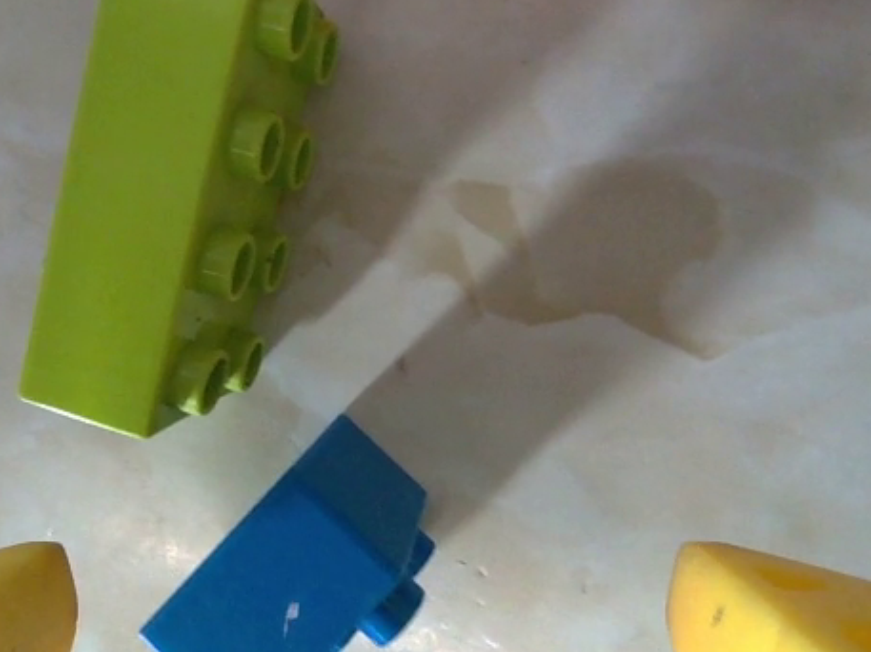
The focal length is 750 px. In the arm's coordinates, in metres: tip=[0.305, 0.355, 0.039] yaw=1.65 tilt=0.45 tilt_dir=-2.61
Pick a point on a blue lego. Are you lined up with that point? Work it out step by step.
Blue lego: at (292, 597)
Spot straight below the gripper: (373, 581)
Offset right in the image ≈ -0.010 m
Offset up in the image ≈ -0.002 m
Image right, in the arm's axes = (cos(yaw), sin(yaw)) = (cos(1.65), sin(1.65)) = (-0.079, 0.997)
Image up, in the arm's axes = (-sin(yaw), cos(yaw)) = (-0.997, -0.079)
Move = offset right × image right + offset up × image up = -0.010 × (-0.079, 0.997) + (-0.002) × (-0.997, -0.079) = (0.003, -0.010) m
Goal = tip + move = (0.305, 0.355) + (0.003, -0.010) = (0.308, 0.345) m
Distance to move = √(0.003² + (-0.010)²) = 0.010 m
Lined up (within 0.02 m)? 0.010 < 0.02, so yes
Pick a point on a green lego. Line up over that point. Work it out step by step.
Green lego: at (140, 178)
Spot straight below the gripper: (373, 581)
Offset right in the image ≈ -0.028 m
Offset up in the image ≈ 0.049 m
Image right, in the arm's axes = (cos(yaw), sin(yaw)) = (cos(1.65), sin(1.65)) = (-0.079, 0.997)
Image up, in the arm's axes = (-sin(yaw), cos(yaw)) = (-0.997, -0.079)
Move = offset right × image right + offset up × image up = -0.028 × (-0.079, 0.997) + 0.049 × (-0.997, -0.079) = (-0.047, -0.032) m
Goal = tip + move = (0.305, 0.355) + (-0.047, -0.032) = (0.258, 0.323) m
Distance to move = √((-0.047)² + (-0.032)²) = 0.057 m
Lined up before moving (within 0.02 m)? 0.057 ≥ 0.02, so no
